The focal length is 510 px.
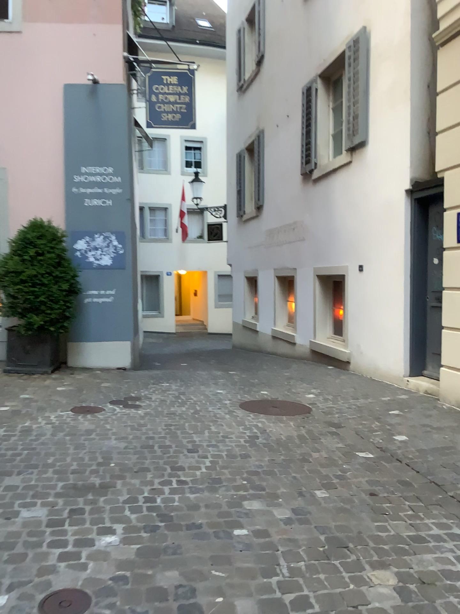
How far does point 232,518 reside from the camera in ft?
8.36

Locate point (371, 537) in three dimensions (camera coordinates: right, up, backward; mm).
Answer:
(679, -1129, -2420)

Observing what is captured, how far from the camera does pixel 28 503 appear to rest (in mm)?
2602

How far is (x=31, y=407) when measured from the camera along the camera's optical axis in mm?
4512

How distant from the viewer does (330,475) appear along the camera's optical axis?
315 cm

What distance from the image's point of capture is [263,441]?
378 centimetres

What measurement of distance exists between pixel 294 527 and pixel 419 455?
1.46 m

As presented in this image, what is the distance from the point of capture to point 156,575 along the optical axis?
2033mm

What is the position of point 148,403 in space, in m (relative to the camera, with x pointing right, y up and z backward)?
(-0.78, -0.99, -4.91)

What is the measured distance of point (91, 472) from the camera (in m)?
3.02

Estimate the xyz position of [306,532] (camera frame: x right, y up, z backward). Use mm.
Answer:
(373, -1114, -2436)

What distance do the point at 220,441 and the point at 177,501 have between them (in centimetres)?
107

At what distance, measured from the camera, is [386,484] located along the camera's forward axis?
3037 millimetres

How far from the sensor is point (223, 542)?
2.31 m
